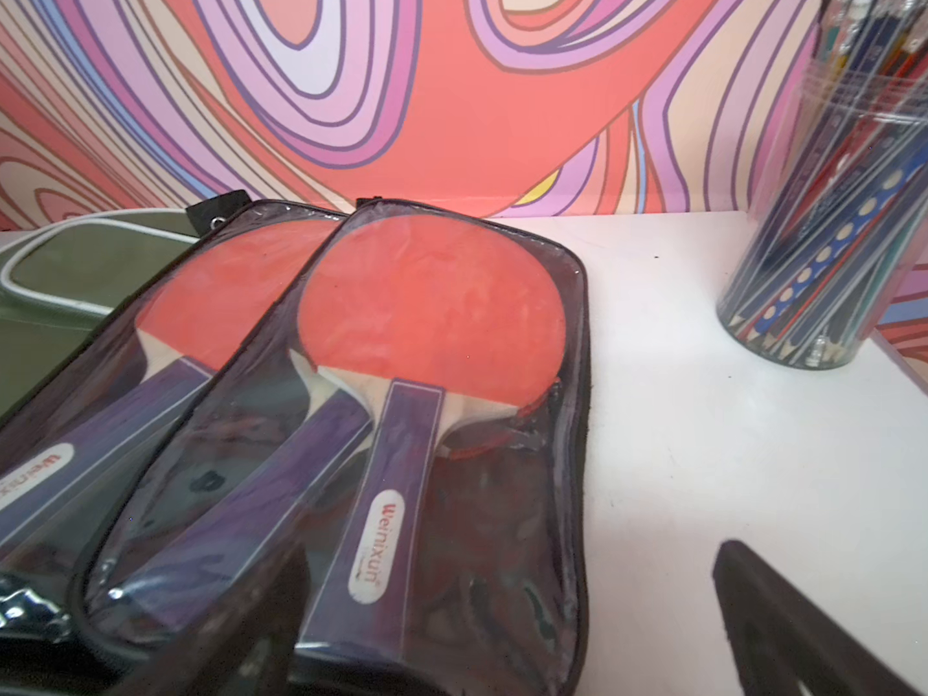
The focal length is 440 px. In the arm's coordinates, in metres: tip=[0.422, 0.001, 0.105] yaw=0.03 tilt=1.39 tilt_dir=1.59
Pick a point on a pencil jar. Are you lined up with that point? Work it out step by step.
Pencil jar: pixel (880, 144)
Spot straight below the gripper: (505, 673)
Offset right in the picture ~ 0.169 m
Offset up in the picture ~ 0.158 m
Picture right, in the arm's axes = (cos(yaw), sin(yaw)) = (cos(0.03), sin(0.03)) = (1.000, 0.030)
Picture up, in the arm's axes = (-sin(yaw), cos(yaw)) = (-0.030, 1.000)
Move = offset right * picture right + offset up * picture up = 0.169 * (1.000, 0.030) + 0.158 * (-0.030, 1.000) = (0.164, 0.163) m
Goal = tip + move = (0.422, 0.001) + (0.164, 0.163) = (0.586, 0.164) m
Distance to move = sqrt(0.164**2 + 0.163**2) = 0.231 m
Lined up (within 0.02 m)? 0.231 >= 0.02, so no
